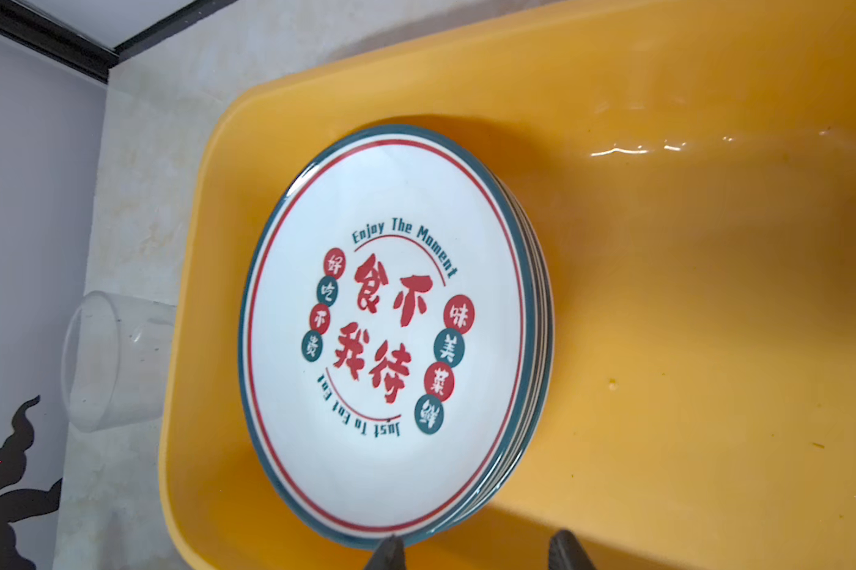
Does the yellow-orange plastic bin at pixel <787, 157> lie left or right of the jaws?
Should be right.

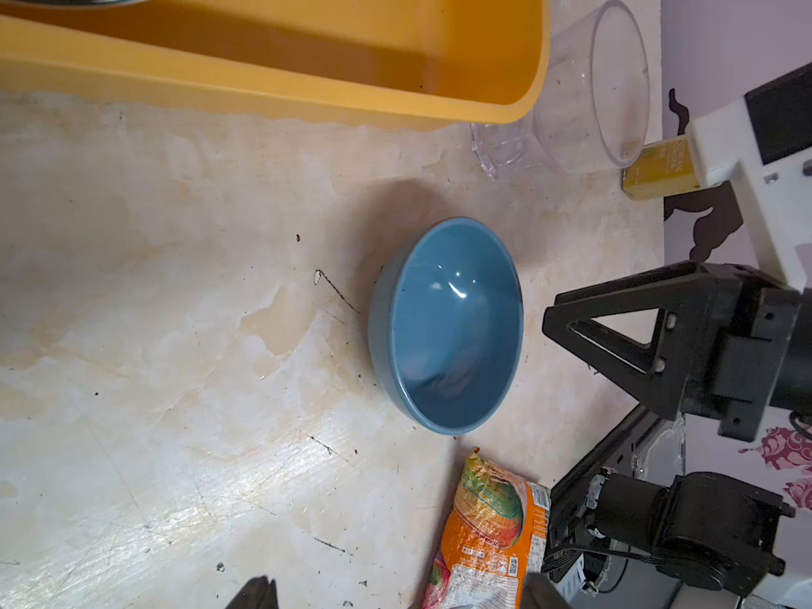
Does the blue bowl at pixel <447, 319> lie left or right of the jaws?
Should be right.

